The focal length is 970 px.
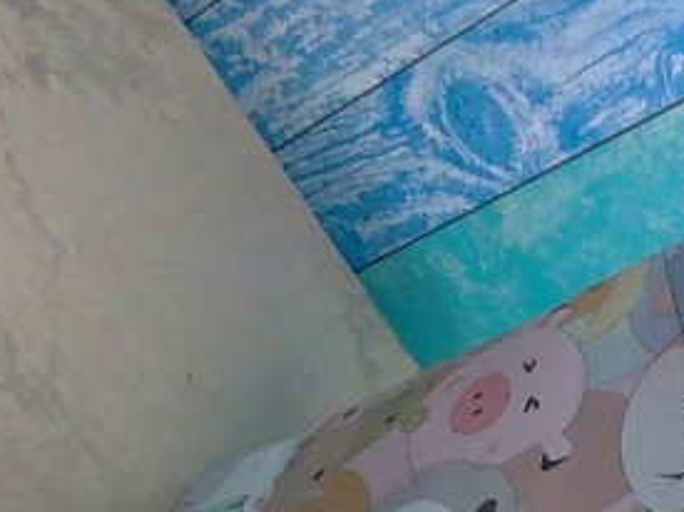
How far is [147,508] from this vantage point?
0.38 m

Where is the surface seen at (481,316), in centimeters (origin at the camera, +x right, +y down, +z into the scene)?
(8.7, 4.0, 63.9)

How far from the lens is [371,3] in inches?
22.56

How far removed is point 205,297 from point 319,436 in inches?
5.45

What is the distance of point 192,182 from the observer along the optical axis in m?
0.51

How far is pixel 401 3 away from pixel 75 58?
194mm

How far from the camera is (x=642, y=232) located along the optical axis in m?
0.60

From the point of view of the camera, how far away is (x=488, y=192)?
604mm

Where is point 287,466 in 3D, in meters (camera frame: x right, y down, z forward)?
(-0.020, 0.078, 0.356)

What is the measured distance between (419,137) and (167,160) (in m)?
0.17

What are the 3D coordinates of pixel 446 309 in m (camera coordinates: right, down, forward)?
(0.066, 0.035, 0.642)

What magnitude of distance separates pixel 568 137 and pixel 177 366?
27.6 centimetres

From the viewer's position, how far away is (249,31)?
59.3 centimetres

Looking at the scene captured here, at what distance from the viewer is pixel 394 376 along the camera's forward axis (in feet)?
2.00

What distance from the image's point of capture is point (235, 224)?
0.53 m

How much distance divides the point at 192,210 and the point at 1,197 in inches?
5.11

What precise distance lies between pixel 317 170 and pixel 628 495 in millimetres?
412

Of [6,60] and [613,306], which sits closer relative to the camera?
[613,306]

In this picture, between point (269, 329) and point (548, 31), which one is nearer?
point (269, 329)

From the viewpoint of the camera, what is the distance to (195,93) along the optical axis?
0.56 m

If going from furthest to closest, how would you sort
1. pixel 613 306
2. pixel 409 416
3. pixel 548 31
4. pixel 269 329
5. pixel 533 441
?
pixel 548 31 > pixel 269 329 > pixel 409 416 > pixel 613 306 > pixel 533 441

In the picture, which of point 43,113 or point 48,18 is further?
point 48,18

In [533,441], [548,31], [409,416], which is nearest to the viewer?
[533,441]
